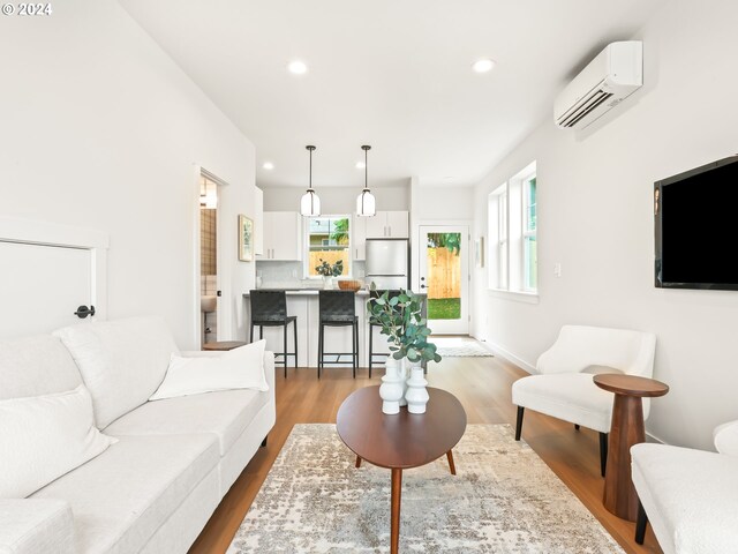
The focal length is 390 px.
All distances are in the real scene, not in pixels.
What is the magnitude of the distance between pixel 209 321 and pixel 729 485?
17.3ft

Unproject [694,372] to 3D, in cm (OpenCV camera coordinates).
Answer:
(176, 51, 208)

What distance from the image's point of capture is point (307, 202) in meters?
4.69

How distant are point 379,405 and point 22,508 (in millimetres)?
1433

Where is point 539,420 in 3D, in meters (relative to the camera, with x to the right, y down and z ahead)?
(1.29, 1.09, 2.91)

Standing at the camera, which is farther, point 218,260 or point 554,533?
point 218,260

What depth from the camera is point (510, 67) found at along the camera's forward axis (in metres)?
2.92

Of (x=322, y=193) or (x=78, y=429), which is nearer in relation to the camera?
(x=78, y=429)

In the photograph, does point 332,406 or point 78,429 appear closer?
point 78,429

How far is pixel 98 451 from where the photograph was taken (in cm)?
137

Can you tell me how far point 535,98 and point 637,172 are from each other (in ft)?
4.36

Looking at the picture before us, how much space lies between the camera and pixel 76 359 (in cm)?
165

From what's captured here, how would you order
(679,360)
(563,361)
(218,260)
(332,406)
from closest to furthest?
(679,360) → (563,361) → (332,406) → (218,260)

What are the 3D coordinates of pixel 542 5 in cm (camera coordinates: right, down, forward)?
(101, -158, 224)

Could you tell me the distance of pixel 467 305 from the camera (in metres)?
7.02

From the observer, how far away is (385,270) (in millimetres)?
6355

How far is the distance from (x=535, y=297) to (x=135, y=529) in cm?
398

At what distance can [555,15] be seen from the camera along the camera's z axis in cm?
233

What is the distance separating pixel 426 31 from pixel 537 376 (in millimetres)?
2350

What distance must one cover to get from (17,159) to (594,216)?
3525 mm

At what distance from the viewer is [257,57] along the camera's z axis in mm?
2762

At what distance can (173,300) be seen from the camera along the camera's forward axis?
289 cm

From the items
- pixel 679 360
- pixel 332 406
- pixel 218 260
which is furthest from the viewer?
pixel 218 260
